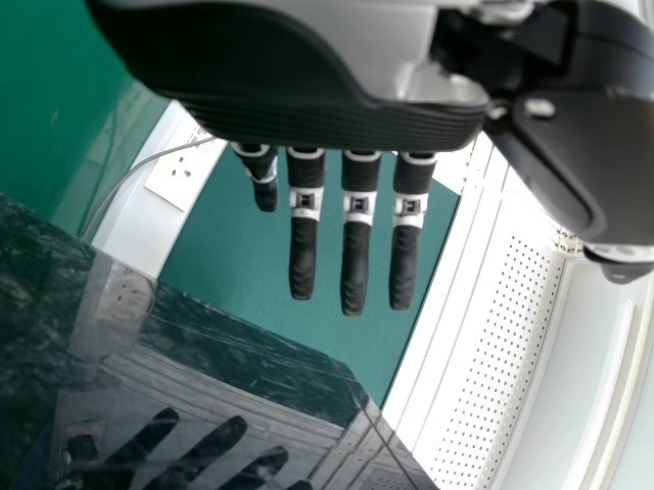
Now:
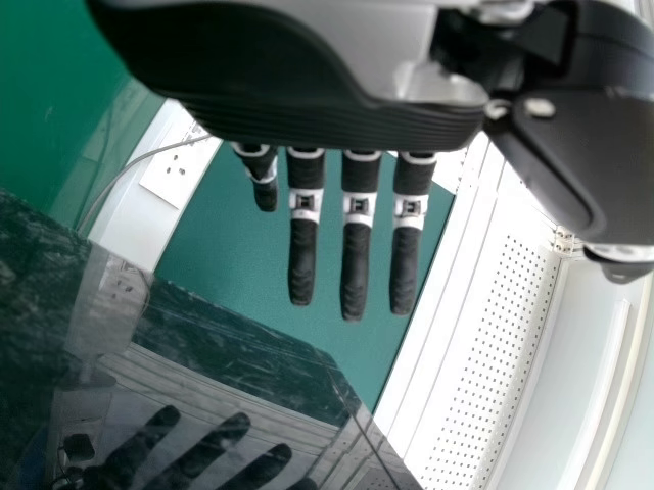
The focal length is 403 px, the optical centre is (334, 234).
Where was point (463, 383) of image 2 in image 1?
[468, 384]
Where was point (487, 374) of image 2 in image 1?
[492, 374]
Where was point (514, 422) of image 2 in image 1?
[519, 421]
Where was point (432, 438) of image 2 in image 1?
[437, 440]
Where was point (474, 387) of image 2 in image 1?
[479, 388]
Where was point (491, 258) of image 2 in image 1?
[496, 259]
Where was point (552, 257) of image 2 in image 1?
[556, 258]
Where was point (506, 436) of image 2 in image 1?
[510, 436]
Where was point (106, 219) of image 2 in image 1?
[111, 222]
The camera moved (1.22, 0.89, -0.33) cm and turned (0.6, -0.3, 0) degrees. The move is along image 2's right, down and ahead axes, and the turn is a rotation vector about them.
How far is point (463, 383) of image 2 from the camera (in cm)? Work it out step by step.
Match in image 1: (468, 384)
Lens distortion: too large to triangulate
Depth by eye ≈ 59.7 cm
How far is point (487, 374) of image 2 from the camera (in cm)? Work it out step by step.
Match in image 1: (492, 374)
Lens distortion: too large to triangulate
Depth by eye ≈ 60.3 cm
